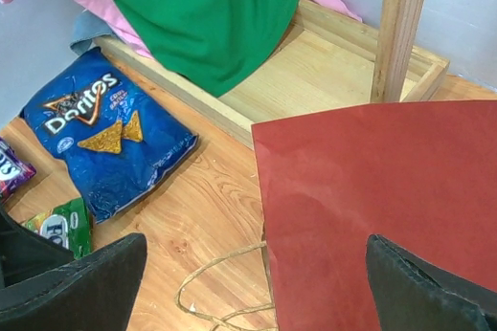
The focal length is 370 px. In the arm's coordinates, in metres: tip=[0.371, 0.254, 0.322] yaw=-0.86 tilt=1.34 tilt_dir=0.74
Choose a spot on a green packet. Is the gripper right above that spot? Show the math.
Green packet: at (63, 225)
Spot straight below the gripper: (289, 312)
Offset right in the image ≈ -0.315 m
Offset up in the image ≈ 0.142 m
Image right, in the arm's axes = (cos(yaw), sin(yaw)) = (cos(-0.86), sin(-0.86)) = (0.652, -0.758)
Image up, in the arm's axes = (-sin(yaw), cos(yaw)) = (0.758, 0.652)
Move = offset right × image right + offset up × image up = -0.315 × (0.652, -0.758) + 0.142 × (0.758, 0.652) = (-0.098, 0.331) m
Goal = tip + move = (0.371, 0.254) + (-0.098, 0.331) = (0.273, 0.585) m
Distance to move = √((-0.098)² + 0.331²) = 0.345 m
Lined up (within 0.02 m)? 0.345 ≥ 0.02, so no
